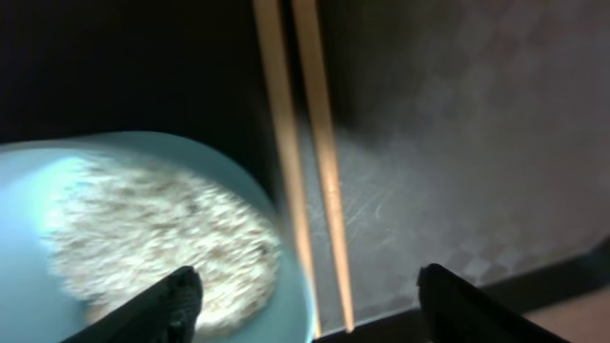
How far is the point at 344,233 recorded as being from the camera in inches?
5.69

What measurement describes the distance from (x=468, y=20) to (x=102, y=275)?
173mm

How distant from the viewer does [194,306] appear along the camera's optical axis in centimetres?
9.2

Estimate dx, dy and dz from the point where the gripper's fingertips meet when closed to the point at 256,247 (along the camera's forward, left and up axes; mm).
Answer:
(27, 19, 4)

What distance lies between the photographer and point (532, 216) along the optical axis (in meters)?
0.15

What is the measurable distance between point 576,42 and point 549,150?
0.04m

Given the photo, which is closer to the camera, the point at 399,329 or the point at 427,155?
the point at 427,155

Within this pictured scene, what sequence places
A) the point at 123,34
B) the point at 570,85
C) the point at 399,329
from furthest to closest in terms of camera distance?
the point at 399,329 > the point at 570,85 > the point at 123,34

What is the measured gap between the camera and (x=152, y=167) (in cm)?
11.1

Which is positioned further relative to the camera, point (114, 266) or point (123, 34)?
point (114, 266)

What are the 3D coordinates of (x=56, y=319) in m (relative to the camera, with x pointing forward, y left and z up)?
(0.124, 0.102, -0.060)

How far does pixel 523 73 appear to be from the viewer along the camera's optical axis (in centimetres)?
12.0

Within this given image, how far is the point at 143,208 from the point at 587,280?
216 millimetres

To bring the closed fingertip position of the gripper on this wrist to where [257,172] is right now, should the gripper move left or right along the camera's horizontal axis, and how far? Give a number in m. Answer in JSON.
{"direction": "left", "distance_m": 0.019}

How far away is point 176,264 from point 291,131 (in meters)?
0.07

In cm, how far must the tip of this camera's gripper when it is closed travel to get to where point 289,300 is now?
3.0

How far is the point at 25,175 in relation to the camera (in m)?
0.10

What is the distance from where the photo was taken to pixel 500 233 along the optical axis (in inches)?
6.02

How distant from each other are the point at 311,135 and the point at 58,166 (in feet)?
0.30

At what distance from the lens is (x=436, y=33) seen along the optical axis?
0.11 metres

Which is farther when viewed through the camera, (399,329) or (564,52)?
(399,329)

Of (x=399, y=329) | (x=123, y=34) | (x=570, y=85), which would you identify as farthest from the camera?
(x=399, y=329)

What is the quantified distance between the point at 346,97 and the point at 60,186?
10.9 centimetres

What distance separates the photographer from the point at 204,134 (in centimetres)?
11.9

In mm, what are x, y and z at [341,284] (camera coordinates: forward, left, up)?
(156, -17, -57)

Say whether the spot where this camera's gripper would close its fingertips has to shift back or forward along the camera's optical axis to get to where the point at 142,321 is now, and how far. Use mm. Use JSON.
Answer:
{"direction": "back", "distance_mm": 31}

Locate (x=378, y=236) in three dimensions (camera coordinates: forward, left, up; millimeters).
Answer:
(148, -34, -31)
